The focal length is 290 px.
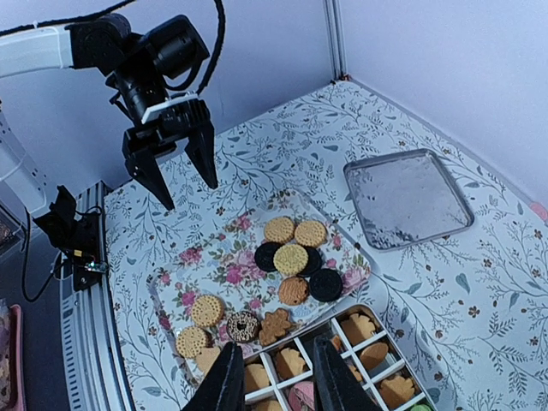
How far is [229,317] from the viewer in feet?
1.251

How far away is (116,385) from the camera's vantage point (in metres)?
0.335

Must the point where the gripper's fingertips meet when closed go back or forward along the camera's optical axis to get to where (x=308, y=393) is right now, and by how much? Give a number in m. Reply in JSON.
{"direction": "back", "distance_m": 0.031}

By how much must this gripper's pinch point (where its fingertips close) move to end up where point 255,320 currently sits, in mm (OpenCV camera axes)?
(-26, 98, 262)

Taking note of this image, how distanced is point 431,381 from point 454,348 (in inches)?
1.99

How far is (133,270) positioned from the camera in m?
0.471

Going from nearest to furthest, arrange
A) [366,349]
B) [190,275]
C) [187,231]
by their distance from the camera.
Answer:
[366,349] < [190,275] < [187,231]

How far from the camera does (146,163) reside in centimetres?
30.0

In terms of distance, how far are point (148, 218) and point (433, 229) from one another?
0.516 meters

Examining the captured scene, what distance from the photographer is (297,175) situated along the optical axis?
21.10 inches

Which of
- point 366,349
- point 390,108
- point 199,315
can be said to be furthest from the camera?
point 390,108

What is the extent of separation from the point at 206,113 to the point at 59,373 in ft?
1.640

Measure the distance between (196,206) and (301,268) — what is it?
9.92 inches

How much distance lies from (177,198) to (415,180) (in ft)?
1.480

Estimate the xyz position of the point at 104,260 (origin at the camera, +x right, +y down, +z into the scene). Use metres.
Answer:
(-0.331, 0.110, 0.496)

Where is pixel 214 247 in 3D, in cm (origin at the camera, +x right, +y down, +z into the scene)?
(-9.8, 7.1, 46.5)

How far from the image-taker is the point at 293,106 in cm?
69.3

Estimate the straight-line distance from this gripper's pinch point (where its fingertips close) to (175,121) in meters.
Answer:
0.227

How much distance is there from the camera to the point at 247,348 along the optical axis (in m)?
0.348

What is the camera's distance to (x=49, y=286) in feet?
1.578

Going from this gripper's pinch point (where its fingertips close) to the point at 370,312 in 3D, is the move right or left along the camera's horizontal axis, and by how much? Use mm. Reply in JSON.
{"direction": "right", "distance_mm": 108}

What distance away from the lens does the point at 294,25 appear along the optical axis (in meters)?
0.646

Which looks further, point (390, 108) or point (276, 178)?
point (390, 108)

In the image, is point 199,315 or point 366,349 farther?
point 199,315

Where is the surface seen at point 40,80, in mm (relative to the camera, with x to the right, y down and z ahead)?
(-508, -267, 452)

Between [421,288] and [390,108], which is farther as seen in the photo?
[390,108]

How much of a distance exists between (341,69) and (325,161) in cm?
39.3
